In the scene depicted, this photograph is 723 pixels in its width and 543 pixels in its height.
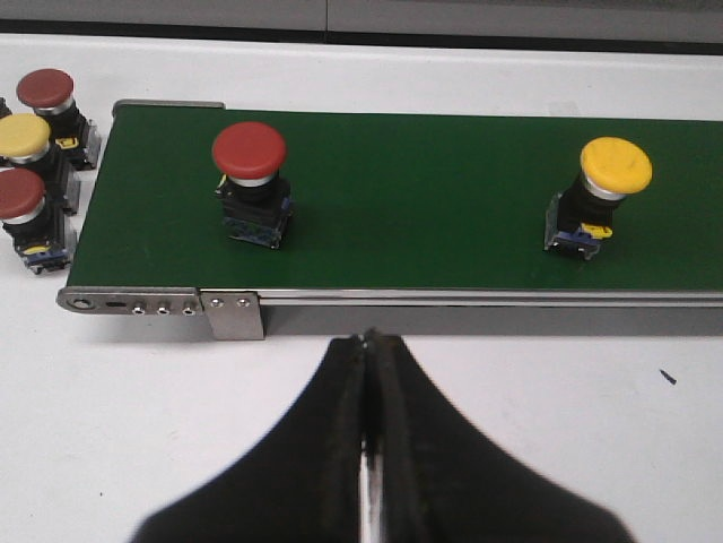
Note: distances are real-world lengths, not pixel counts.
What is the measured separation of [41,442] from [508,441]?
0.290 metres

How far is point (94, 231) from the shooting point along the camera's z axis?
13.48 inches

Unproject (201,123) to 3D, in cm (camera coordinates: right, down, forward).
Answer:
(-11.5, -8.7, 39.6)

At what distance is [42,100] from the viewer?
390 millimetres

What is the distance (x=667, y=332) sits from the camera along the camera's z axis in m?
0.408

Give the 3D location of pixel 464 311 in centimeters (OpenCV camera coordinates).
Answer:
(7.5, 4.8, 40.7)

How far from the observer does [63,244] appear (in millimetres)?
383

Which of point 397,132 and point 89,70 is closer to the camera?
point 397,132

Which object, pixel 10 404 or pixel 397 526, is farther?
pixel 10 404

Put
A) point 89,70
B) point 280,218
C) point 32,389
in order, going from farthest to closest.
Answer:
1. point 89,70
2. point 32,389
3. point 280,218

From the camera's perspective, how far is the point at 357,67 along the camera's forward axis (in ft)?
1.773

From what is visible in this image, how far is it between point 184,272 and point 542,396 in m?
0.247

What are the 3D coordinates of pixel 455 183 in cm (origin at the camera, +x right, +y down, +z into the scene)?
(6.4, -4.3, 38.2)

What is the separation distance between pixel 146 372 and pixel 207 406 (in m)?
0.048

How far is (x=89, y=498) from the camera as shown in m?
0.324

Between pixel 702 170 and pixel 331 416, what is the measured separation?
0.412 m

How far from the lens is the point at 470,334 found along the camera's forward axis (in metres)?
0.397

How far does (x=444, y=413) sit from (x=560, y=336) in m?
0.346

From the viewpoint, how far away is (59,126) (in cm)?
41.3

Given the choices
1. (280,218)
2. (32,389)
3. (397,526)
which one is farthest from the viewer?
(32,389)

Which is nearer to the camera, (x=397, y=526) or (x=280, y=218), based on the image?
(x=397, y=526)

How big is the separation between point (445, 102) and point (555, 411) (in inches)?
11.51

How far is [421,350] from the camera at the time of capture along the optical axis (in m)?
0.389
